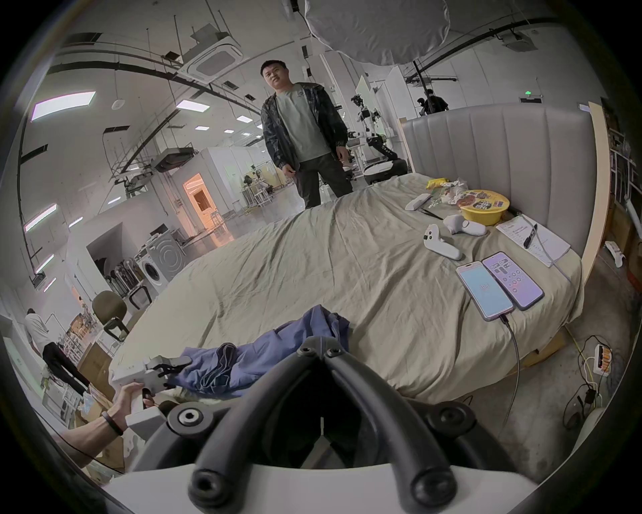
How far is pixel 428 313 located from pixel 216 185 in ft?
26.043

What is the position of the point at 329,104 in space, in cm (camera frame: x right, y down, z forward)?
(6.1, -109.6, 107.5)

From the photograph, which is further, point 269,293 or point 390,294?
point 269,293

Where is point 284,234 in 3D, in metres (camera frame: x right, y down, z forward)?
(-0.195, -0.121, 0.975)

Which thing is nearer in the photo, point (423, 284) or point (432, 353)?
point (432, 353)

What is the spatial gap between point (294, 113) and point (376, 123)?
1.949m

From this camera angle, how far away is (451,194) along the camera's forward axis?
1.853ft

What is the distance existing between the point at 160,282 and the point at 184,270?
176.1 cm

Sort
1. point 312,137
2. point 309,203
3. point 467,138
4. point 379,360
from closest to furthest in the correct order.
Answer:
1. point 379,360
2. point 467,138
3. point 312,137
4. point 309,203

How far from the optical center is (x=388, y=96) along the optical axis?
8.318 ft

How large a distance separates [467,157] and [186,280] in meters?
1.600

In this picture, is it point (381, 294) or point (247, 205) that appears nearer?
point (381, 294)

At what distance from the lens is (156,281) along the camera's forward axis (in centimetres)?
225.6

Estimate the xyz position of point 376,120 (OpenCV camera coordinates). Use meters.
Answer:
(0.824, -2.056, 2.308)

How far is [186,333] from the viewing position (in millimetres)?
527

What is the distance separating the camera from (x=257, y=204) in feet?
19.457

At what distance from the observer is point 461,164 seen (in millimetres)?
595

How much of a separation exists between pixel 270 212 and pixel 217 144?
490.6 cm

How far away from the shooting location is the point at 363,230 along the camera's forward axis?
0.681m

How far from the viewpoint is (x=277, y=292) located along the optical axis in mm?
549

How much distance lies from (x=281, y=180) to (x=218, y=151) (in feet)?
9.598

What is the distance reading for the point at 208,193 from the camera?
6.435 metres

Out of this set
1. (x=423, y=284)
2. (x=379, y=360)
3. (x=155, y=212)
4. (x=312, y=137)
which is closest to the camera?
(x=379, y=360)
